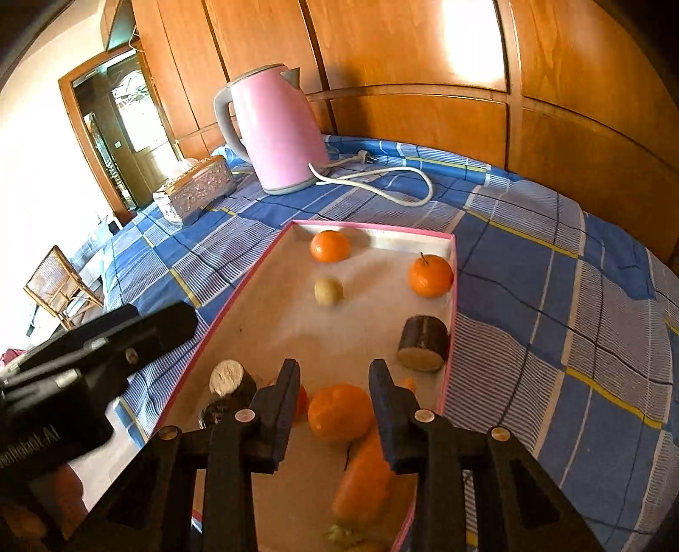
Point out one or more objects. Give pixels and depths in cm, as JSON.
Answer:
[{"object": "orange", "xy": [330, 244], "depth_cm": 26.7}, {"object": "carrot", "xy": [365, 480], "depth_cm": 11.8}, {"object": "small pale round fruit", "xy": [328, 291], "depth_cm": 23.4}]

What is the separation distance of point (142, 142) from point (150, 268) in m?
3.961

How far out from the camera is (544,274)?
0.716ft

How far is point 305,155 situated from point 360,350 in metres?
0.358

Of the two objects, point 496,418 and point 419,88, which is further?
point 419,88

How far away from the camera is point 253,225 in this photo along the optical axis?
0.382m

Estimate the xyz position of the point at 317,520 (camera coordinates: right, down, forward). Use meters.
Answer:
(-0.010, 0.144, 0.121)

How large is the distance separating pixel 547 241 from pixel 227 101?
567 mm

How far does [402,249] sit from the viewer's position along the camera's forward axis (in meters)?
0.267

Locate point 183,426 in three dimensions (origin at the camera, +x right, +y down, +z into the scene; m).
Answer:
(-0.128, 0.110, 0.175)

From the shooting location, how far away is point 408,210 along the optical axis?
1.075 feet

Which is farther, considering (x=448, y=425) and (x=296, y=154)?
(x=296, y=154)

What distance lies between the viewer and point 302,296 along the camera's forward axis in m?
0.256

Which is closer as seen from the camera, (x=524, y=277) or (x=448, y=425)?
(x=448, y=425)

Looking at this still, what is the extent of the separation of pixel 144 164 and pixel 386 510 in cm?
448.4

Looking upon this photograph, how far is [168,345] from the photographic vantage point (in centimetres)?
9.0

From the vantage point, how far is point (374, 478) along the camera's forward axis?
11.9cm

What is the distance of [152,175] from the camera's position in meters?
3.001
